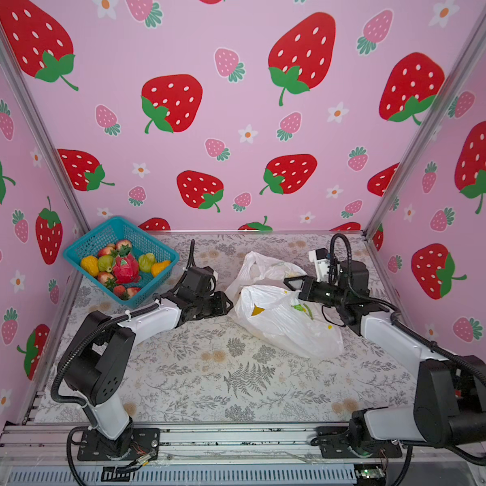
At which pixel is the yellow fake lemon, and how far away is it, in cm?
(90, 263), 106.7 cm
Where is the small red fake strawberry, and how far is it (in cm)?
(108, 279), 102.4 cm
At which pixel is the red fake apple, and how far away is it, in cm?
(105, 251), 111.0 cm
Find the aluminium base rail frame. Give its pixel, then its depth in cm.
(295, 454), 74.5 cm
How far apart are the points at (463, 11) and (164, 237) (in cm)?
108.3
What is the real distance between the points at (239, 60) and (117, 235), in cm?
74.4
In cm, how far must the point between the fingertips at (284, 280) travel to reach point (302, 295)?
9.7
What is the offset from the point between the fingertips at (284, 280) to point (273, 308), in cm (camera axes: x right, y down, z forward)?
-5.3, 6.7, -9.0
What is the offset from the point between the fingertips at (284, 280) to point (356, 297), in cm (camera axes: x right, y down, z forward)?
12.7, 2.7, -16.8
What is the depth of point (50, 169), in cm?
99.6
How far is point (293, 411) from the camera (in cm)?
80.8
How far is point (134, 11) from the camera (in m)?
0.723
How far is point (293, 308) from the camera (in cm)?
80.0
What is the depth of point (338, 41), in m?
0.766
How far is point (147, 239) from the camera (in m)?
1.094
